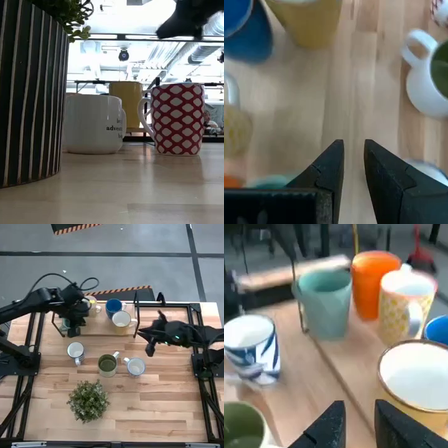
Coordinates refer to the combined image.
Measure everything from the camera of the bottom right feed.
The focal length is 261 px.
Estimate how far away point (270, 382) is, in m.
0.440
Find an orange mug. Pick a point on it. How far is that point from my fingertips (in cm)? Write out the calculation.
Where the fingertips would meet: pixel (360, 410), depth ≈ 10.9 cm
Orange mug: pixel (375, 271), depth ≈ 45.6 cm
Ahead = object depth − fingertip depth = 45.6 − 10.9 = 34.7 cm
Right of the fingertips ≈ 5.9 cm
Down from the fingertips ≈ -18.4 cm
Straight-line distance = √(ahead² + right² + down²) = √(34.7² + 5.9² + (-18.4)²) = 39.7 cm
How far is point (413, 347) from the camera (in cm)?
27.8
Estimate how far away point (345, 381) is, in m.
0.402
